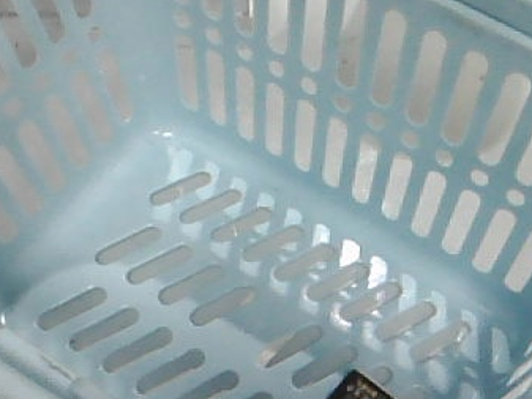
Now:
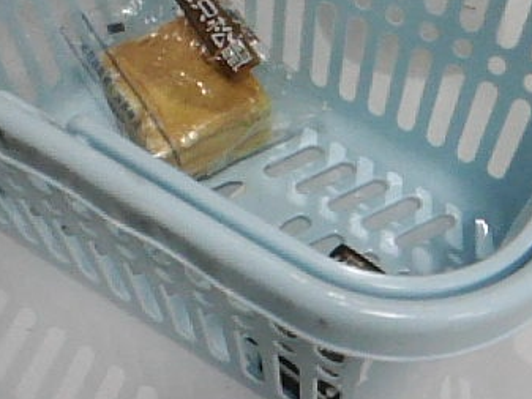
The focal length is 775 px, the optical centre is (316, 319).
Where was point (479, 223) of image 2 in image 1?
[495, 332]
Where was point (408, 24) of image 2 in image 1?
[423, 148]
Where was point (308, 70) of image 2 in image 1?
[320, 171]
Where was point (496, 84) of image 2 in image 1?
[514, 213]
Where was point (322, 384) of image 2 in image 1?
out of view
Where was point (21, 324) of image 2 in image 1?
out of view
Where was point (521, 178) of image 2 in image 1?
out of view
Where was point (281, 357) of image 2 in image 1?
out of view
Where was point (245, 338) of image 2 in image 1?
out of view
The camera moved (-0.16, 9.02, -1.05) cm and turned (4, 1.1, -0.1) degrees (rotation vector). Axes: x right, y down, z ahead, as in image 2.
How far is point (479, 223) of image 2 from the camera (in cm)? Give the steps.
In image 1: (495, 332)
Lens distortion: small
Corrected for the turn = (495, 332) rotated by (-4, -1.1, 0.1) degrees = (480, 386)
Disparity in y = 386 - 223 = 163 px
Pixels from centre = 386 - 319 = 67 px
Depth = (focal length * move down - pixels from centre * move ahead) / disparity = (775 * 9.02 - 67 * (-1.05)) / 163 = (6990.5 - (-70.35)) / 163 = 7060.85 / 163 = 43.3 cm
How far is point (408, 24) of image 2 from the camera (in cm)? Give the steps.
In image 1: (423, 148)
Lens distortion: small
Corrected for the turn = (423, 148) rotated by (-4, -1.1, 0.1) degrees = (407, 204)
Disparity in y = 204 - 24 = 180 px
Pixels from centre = 204 - 319 = -115 px
Depth = (focal length * move down - pixels from centre * move ahead) / disparity = (775 * 9.02 - (-115) * (-1.05)) / 180 = (6990.5 - 120.75) / 180 = 6869.75 / 180 = 38.2 cm
